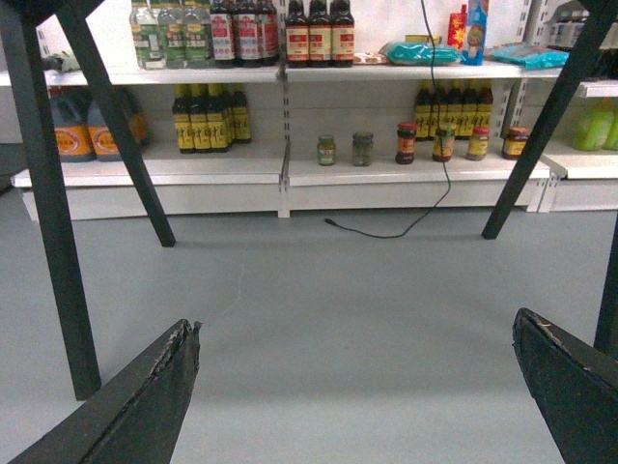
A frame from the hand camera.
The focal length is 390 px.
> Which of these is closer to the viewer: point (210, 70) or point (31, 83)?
point (31, 83)
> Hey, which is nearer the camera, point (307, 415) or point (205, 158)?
point (307, 415)
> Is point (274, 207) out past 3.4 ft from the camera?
Yes
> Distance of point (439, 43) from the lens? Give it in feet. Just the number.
4.3
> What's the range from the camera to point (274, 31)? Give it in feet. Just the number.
4.2
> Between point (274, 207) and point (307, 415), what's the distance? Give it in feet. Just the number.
2.6
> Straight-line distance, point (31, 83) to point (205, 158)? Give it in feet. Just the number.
2.8
